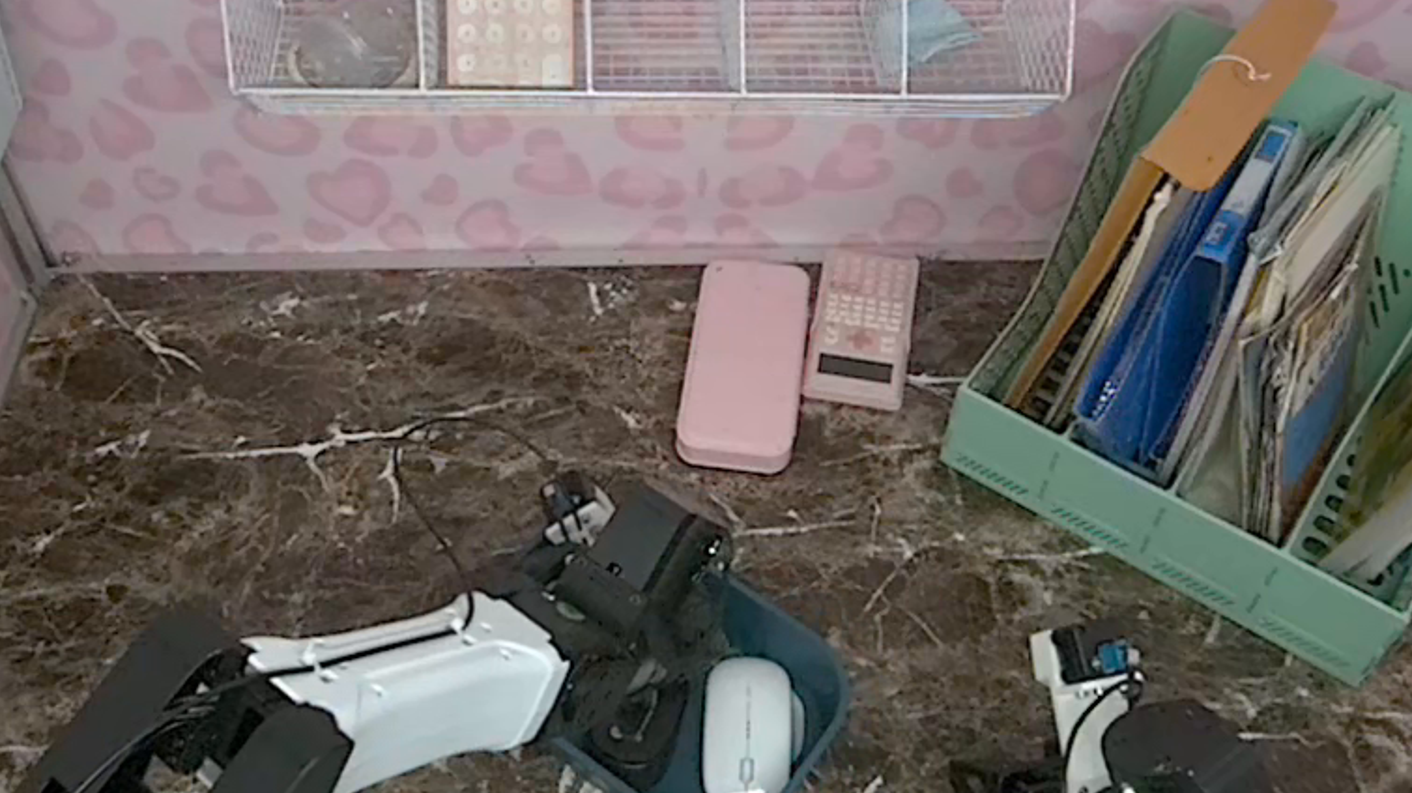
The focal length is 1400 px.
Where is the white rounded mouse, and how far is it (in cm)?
(754, 728), 92.7 cm
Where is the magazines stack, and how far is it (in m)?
(1311, 249), 0.884 m
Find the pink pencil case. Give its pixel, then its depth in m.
(747, 356), 1.141 m
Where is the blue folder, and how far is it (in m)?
(1149, 365), 0.999 m
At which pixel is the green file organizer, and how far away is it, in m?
(1255, 354), 0.875 m
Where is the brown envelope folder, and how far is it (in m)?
(1289, 27), 0.920 m
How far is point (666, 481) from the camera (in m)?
1.082
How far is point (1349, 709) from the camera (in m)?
0.959
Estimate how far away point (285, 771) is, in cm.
49.0
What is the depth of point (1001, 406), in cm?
101.7
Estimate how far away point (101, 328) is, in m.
1.190
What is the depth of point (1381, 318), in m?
1.064
